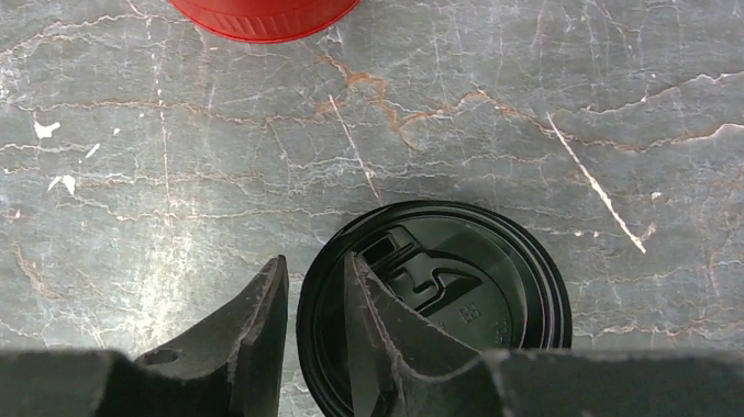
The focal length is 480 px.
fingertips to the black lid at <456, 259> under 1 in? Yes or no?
no
